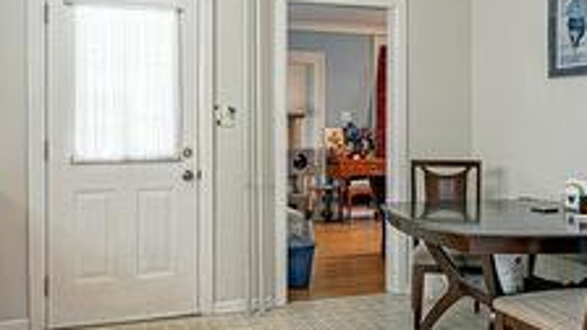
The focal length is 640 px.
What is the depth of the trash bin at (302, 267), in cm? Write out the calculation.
Edges: (302, 239), (296, 290)
Real size ≈ 35.5 cm
Apparent size = √((302 - 296)² + (290 - 239)²) = 51 px
Depth = focal length × real size / apparent size = 640 × 35.5 / 51 = 445.5 cm
